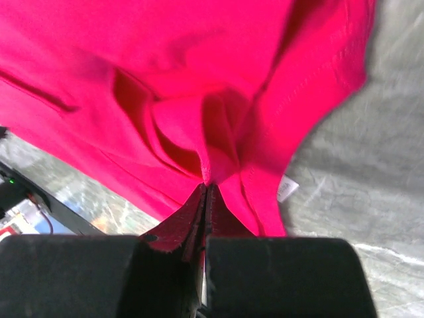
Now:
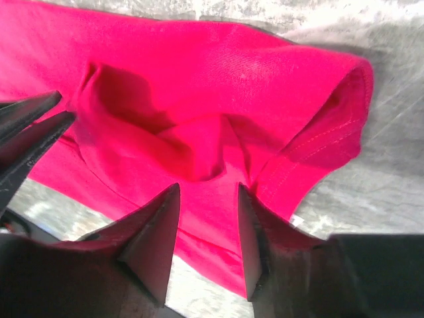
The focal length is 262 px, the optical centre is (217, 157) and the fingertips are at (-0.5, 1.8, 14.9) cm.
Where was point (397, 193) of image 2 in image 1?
[415, 143]
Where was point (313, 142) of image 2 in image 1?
[299, 68]
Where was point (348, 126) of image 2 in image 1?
[343, 38]
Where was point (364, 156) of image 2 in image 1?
[369, 90]
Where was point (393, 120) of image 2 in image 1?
[410, 29]
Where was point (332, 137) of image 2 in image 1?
[322, 57]
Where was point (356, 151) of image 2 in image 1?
[358, 78]
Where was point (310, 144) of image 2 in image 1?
[296, 72]
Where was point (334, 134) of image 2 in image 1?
[324, 52]
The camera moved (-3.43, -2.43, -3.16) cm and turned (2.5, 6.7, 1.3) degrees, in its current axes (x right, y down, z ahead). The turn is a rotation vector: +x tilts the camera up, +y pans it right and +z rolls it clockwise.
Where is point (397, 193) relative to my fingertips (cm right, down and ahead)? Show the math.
Same point in image 1: (415, 143)
Lens distortion: small
Corrected for the turn = (415, 143) rotated by (-2.5, -6.7, -1.3) degrees = (370, 151)
Parallax in y = 151 - 193 = -42 px
Pixels from centre = 151 - 157 = -6 px
Depth = (focal length * move down - pixels from centre * move ahead) / parallax = (262 * (-2.43) - (-6) * (-3.16)) / (-42) = (-636.66 - 18.96) / (-42) = -655.62 / (-42) = 15.6 cm
Right of the camera: about 10.9 cm
Down from the camera: about 2.1 cm
Offset = (right, down, depth) - fingertips = (10.9, 2.1, 15.6) - (-0.5, 1.8, 14.9) = (11.4, 0.3, 0.7) cm
Between the fingers? no
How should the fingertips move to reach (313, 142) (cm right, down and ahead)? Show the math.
Same point in image 1: (299, 68)
Lens distortion: small
Corrected for the turn = (299, 68) rotated by (-2.5, -6.7, -1.3) degrees = (264, 81)
Parallax in y = 81 - 142 = -61 px
Pixels from centre = 81 - 157 = -76 px
Depth = (focal length * move down - pixels from centre * move ahead) / parallax = (262 * (-2.43) - (-76) * (-3.16)) / (-61) = (-636.66 - 240.16) / (-61) = -876.82 / (-61) = 14.4 cm
Right of the camera = (x - centre x) * depth / focal length = (313 - 217) * 14.4 / 262 = 5.3 cm
Down from the camera = (y - centre y) * depth / focal length = (142 - 157) * 14.4 / 262 = -0.8 cm
Offset = (right, down, depth) - fingertips = (5.3, -0.8, 14.4) - (-0.5, 1.8, 14.9) = (5.8, -2.6, -0.5) cm
Between the fingers? no
